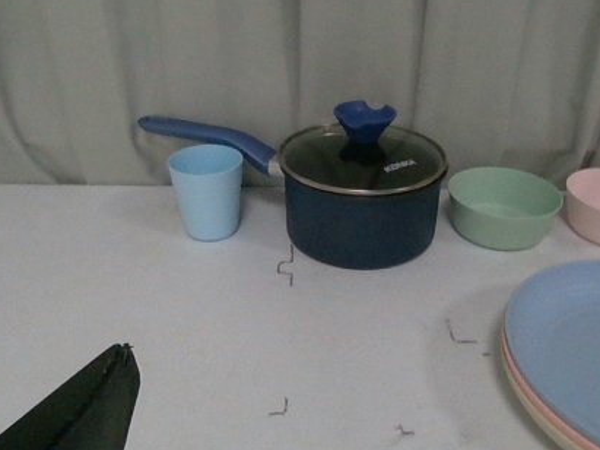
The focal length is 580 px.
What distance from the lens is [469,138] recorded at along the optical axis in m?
0.66

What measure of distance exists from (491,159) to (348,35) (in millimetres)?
224

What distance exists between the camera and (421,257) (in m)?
0.59

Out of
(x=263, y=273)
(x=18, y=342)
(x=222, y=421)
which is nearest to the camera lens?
(x=222, y=421)

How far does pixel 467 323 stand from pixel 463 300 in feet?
0.11

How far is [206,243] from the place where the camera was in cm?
61.8

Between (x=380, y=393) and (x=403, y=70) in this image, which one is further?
(x=403, y=70)

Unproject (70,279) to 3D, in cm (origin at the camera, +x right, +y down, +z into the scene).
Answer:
(-22.1, 5.3, 56.5)

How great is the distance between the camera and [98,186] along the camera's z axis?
728 mm

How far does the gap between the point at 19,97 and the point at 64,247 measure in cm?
18.3

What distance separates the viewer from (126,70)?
0.63 meters

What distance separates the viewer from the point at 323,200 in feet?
1.76

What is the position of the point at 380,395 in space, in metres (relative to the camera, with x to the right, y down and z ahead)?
(0.060, 0.126, 0.431)

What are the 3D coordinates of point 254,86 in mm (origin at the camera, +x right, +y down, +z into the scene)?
(-49, -149, 631)

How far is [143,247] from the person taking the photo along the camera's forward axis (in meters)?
0.61

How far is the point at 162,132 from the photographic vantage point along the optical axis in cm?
63.9

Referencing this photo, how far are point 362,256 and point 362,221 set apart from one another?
4.1 cm

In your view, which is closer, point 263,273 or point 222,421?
point 222,421

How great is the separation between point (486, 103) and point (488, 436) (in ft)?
1.22

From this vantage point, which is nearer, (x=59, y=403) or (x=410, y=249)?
(x=59, y=403)

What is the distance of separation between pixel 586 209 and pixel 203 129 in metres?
0.41

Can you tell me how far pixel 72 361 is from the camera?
1.540ft

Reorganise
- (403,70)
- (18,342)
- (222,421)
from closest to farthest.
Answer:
1. (222,421)
2. (18,342)
3. (403,70)
